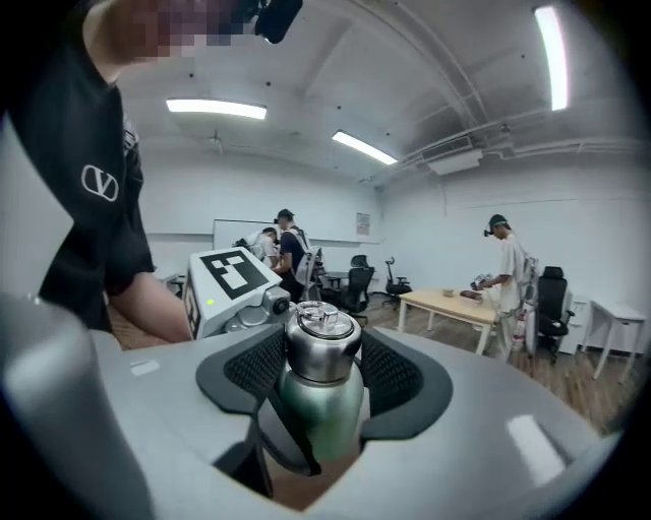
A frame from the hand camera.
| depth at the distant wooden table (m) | 1.34 |
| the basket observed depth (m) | no basket in this image |
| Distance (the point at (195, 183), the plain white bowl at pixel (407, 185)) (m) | plain white bowl not found |
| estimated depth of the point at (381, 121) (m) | 2.05 |
